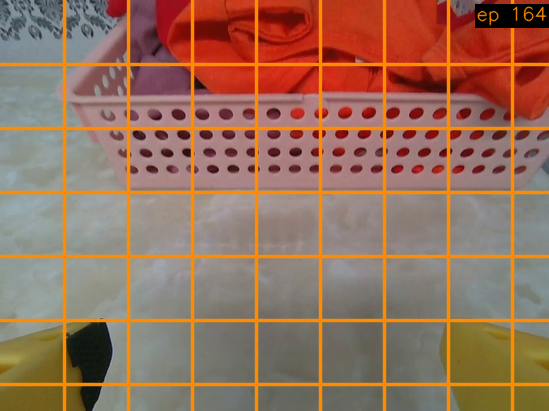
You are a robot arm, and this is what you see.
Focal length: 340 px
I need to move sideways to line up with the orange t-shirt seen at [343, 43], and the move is 4 centimetres right.
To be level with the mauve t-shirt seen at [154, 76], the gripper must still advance 19 centimetres.
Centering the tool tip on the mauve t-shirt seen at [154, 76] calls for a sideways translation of 9 centimetres left.
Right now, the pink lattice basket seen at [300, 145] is 15 centimetres from the gripper tips.
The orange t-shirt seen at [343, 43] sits 21 centimetres from the camera.
